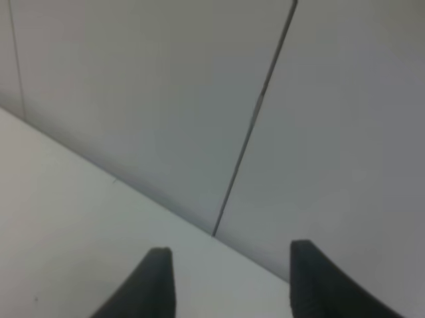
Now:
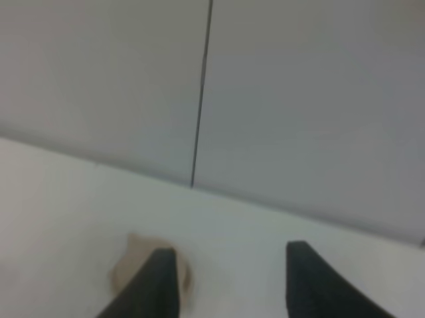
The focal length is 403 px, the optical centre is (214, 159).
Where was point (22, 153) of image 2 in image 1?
[34, 145]
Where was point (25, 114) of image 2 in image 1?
[45, 104]
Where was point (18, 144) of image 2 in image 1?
[32, 134]
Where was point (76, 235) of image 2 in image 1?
[59, 264]
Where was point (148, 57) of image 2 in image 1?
[182, 78]
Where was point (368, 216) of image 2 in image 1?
out of view
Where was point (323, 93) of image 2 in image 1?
[393, 178]
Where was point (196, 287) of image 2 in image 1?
out of view
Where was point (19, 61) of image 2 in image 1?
[43, 48]
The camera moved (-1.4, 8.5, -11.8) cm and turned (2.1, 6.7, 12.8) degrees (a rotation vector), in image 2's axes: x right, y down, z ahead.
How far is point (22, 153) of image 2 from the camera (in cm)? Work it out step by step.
In image 1: (34, 145)
Lens distortion: small
Corrected for the turn = (34, 145) rotated by (-2.1, -6.7, -12.8) degrees = (-23, 208)
Disparity in y = 208 - 153 = 55 px
Pixels from centre = 208 - 159 = 49 px
Depth = (focal length * move down - pixels from centre * move ahead) / disparity = (403 * 8.5 - 49 * (-11.8)) / 55 = (3425.5 - (-578.2)) / 55 = 4003.7 / 55 = 72.8 cm
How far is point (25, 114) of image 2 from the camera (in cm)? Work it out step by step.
In image 1: (45, 104)
Lens distortion: small
Corrected for the turn = (45, 104) rotated by (-2.1, -6.7, -12.8) degrees = (-20, 162)
Disparity in y = 162 - 114 = 48 px
Pixels from centre = 162 - 159 = 3 px
Depth = (focal length * move down - pixels from centre * move ahead) / disparity = (403 * 8.5 - 3 * (-11.8)) / 48 = (3425.5 - (-35.4)) / 48 = 3460.9 / 48 = 72.1 cm
